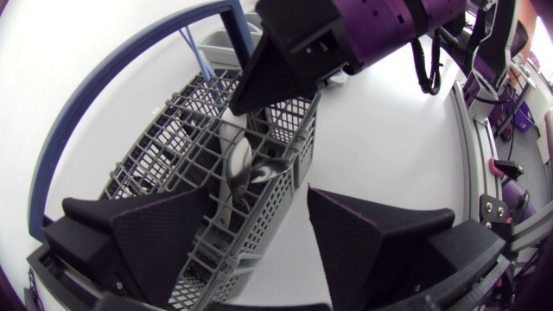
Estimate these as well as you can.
Prompt: Are the camera and the spot at pixel (340, 134) separated by more than 0.6 m? (yes/no)
Response: no

Prompt: how far away is the spot at pixel (104, 113) from the camera in this shot
Use m.
Response: 0.437 m or so.

Prompt: How far away does the spot at pixel (425, 163) sit from the point where this was shot? Use m.
Response: That's 0.228 m.

Prompt: What's the camera's distance to the spot at pixel (132, 237)? Use m.
Response: It's about 0.042 m away.

Prompt: If I drew a straight line from the spot at pixel (340, 134) to the spot at pixel (420, 75), how long would it be? Use m.
Response: That's roughly 0.184 m.

Prompt: Which one is closer to the lens, the spot at pixel (420, 75) or the spot at pixel (412, 156), in this image?
Response: The spot at pixel (420, 75) is nearer the lens.

